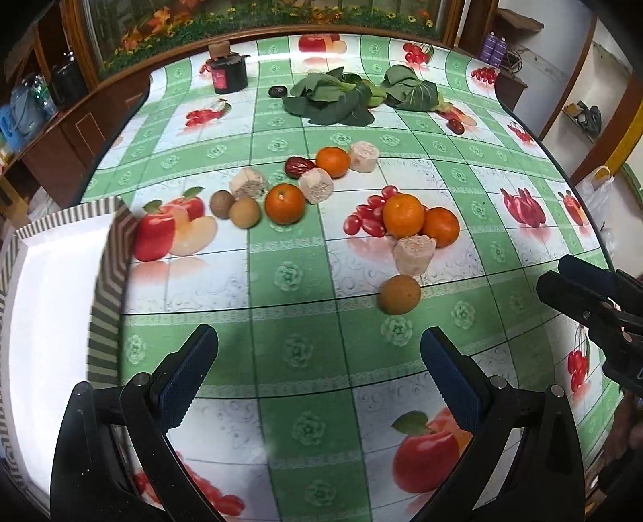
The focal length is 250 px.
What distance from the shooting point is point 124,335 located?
0.474 ft

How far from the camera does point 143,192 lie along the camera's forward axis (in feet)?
0.686

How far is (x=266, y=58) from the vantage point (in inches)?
13.40

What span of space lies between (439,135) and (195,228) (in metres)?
0.313

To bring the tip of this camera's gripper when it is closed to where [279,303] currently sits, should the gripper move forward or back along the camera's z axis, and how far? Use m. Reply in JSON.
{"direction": "forward", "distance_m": 0.034}

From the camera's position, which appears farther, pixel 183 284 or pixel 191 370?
pixel 183 284

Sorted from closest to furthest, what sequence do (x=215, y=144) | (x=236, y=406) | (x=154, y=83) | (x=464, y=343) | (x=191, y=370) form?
(x=191, y=370), (x=236, y=406), (x=464, y=343), (x=215, y=144), (x=154, y=83)

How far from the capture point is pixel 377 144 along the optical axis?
247 mm

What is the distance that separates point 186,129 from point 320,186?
0.732ft

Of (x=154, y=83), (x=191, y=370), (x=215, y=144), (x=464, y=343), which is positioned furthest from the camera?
(x=154, y=83)

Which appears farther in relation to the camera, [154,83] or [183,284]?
[154,83]

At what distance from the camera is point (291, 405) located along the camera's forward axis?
0.133 metres

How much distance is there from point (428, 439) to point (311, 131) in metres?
0.306

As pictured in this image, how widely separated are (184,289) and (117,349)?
3.12 inches

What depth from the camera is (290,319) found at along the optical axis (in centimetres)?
16.0

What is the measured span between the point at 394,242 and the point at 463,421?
14.7cm

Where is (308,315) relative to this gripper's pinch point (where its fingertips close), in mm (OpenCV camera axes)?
(-7, 0, 32)

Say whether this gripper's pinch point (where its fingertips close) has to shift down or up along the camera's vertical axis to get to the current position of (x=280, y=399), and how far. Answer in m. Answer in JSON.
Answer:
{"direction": "down", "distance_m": 0.050}

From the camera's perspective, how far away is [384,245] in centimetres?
18.8

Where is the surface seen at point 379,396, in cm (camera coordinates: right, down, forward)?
(3.9, 8.5, 13.7)

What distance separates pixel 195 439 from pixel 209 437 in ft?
0.038

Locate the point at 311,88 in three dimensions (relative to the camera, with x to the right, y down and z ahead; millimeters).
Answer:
(-8, -203, 237)

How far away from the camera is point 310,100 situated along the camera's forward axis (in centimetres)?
26.8

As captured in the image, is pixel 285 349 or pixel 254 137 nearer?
pixel 285 349

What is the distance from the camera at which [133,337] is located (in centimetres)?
14.5

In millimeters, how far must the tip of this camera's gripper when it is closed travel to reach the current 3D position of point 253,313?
53

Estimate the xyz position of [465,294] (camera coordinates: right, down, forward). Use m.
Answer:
(0.118, 0.025, 0.172)
